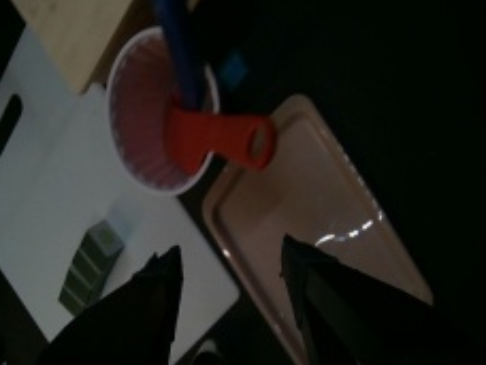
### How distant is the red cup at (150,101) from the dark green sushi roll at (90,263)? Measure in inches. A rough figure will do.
roughly 8 in

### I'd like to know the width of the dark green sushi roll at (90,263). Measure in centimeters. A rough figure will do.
4 cm

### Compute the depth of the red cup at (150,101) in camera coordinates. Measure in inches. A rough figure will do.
Its depth is about 11 in.

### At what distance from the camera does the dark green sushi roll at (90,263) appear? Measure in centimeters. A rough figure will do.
Depth: 41 cm.

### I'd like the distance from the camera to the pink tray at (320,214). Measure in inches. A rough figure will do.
The pink tray at (320,214) sits about 14 in away.

